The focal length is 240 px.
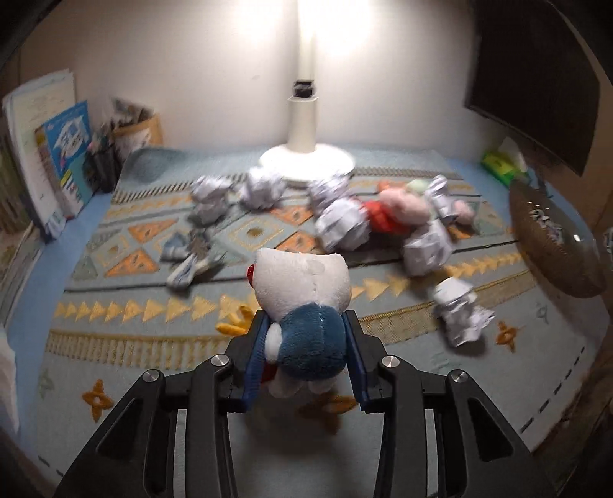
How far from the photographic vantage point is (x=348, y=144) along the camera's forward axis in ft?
1.44

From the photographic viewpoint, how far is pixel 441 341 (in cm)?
17.0

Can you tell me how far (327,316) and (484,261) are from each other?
26.0 cm

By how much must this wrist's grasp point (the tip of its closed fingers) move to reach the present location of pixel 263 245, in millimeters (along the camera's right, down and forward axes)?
(-42, -46, 114)

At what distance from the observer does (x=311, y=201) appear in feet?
0.90

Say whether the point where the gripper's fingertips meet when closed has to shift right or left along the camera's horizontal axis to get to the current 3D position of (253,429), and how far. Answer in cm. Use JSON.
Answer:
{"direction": "left", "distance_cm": 3.4}

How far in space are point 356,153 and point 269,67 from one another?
23.6 centimetres

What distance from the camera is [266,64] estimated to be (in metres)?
0.31

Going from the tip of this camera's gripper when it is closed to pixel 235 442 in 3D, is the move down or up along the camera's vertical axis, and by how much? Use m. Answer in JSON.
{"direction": "down", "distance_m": 0.090}

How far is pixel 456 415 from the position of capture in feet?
0.15

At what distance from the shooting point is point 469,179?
1.329 ft

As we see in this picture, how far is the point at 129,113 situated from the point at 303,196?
354 millimetres

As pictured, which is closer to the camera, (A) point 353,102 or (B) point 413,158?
(A) point 353,102

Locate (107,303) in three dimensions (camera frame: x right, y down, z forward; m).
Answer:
(-0.206, 0.050, 0.180)

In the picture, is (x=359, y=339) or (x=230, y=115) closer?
(x=359, y=339)

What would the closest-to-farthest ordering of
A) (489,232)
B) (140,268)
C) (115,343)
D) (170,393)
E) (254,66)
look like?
(170,393), (115,343), (140,268), (489,232), (254,66)

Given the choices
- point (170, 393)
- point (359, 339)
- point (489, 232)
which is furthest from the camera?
point (489, 232)

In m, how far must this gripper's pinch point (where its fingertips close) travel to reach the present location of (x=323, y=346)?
0.04

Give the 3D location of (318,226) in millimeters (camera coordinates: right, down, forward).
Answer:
(15, -29, 236)

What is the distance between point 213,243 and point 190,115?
0.29 m

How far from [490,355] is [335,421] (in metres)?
0.16

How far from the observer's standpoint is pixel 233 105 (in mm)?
353

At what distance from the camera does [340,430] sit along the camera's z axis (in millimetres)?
126

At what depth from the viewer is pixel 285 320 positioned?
102 millimetres

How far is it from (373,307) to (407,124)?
42.9 centimetres

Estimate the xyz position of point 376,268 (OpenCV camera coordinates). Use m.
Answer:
(0.071, 0.013, 0.226)

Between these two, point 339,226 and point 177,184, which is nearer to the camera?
point 339,226
